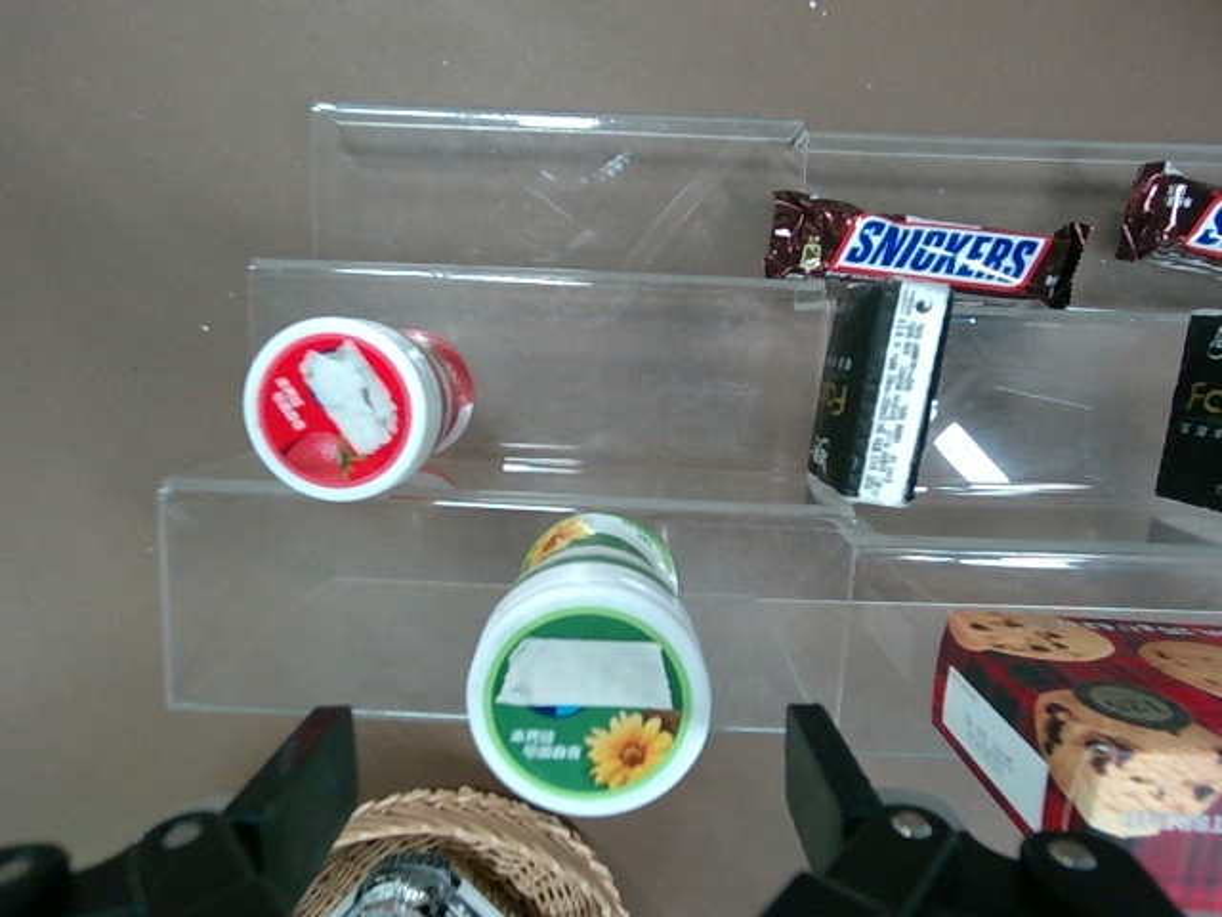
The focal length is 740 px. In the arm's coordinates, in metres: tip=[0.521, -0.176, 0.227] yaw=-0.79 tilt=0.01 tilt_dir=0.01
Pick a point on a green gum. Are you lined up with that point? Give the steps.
Green gum: pixel (587, 692)
Spot straight below the gripper: (575, 696)
Gap right in the image ≈ 0.002 m
Gap up in the image ≈ 0.001 m
Image right, in the arm's axes = (cos(yaw), sin(yaw)) = (cos(-0.79), sin(-0.79)) = (0.704, -0.710)
Image up, in the arm's axes = (-sin(yaw), cos(yaw)) = (0.710, 0.704)
Move = gap right · image right + gap up · image up = 0.002 · (0.704, -0.710) + 0.001 · (0.710, 0.704) = (0.002, -0.001) m
Goal = tip + move = (0.521, -0.176) + (0.002, -0.001) = (0.523, -0.177) m
Length of the move = √(0.002² + (-0.001)²) = 0.002 m
Lined up (within 0.02 m)? 0.002 < 0.02, so yes
